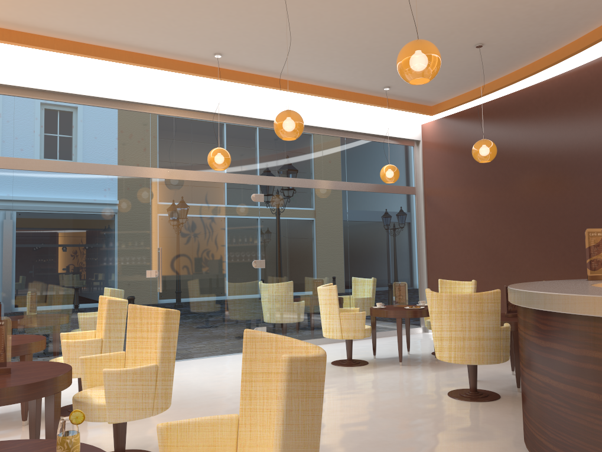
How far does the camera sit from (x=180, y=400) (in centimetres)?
506

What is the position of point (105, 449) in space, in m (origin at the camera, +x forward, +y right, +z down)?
(3.72, -1.39, 1.59)

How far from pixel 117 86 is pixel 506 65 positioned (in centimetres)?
536

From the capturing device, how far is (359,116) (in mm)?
8946

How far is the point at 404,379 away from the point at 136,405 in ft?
11.0

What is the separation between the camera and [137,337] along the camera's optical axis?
385 cm

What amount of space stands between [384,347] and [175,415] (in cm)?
413

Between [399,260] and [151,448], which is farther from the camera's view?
[399,260]

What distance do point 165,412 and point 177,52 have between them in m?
4.36

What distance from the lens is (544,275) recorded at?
7396 millimetres

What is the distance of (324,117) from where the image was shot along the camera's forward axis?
8.57 meters

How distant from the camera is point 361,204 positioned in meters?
8.94

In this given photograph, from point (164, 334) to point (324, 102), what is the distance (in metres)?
5.91

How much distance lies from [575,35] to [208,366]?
20.2 ft

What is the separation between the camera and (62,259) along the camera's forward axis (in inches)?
256

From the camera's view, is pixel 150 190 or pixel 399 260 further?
pixel 399 260

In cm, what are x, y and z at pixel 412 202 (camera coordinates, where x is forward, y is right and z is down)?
(953, 202, -42)

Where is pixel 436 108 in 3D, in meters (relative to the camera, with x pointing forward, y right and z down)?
(9.11, 2.36, -2.04)

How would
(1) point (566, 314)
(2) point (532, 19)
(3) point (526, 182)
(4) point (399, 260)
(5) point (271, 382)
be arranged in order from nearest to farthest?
(5) point (271, 382) < (1) point (566, 314) < (2) point (532, 19) < (3) point (526, 182) < (4) point (399, 260)

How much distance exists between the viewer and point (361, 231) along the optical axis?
350 inches

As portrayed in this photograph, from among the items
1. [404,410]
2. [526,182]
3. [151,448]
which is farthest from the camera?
[526,182]

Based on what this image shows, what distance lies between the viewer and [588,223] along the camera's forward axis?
22.2 feet

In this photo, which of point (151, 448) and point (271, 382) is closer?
point (271, 382)
